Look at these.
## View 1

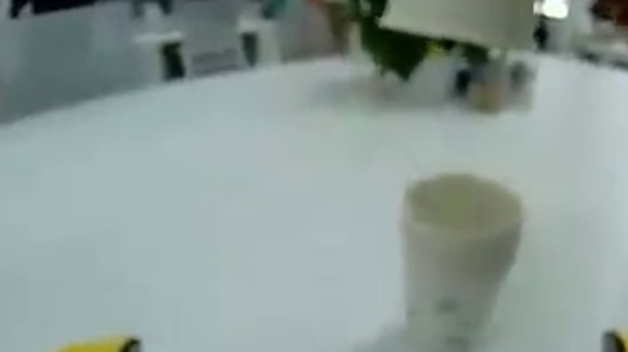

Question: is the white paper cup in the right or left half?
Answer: Right

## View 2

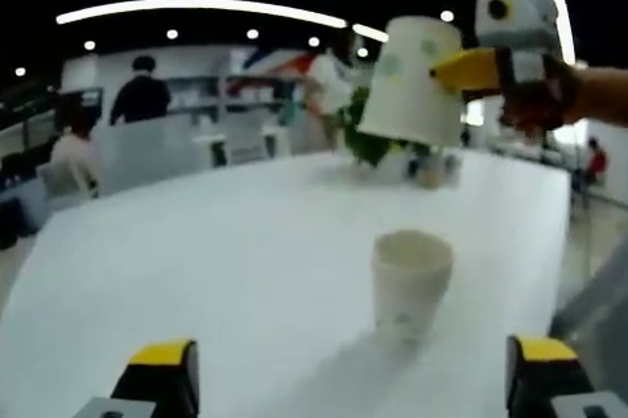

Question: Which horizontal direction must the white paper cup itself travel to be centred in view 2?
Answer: Left

